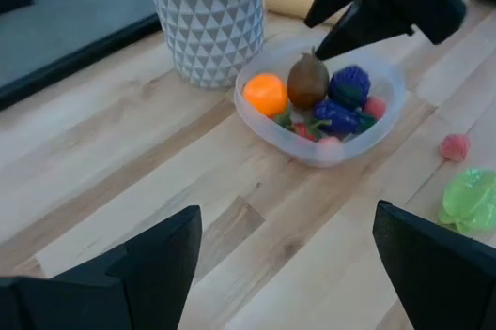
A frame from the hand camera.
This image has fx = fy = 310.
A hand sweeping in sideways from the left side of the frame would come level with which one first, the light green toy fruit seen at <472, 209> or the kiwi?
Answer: The kiwi
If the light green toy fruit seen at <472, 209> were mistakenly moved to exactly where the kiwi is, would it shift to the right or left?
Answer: Left
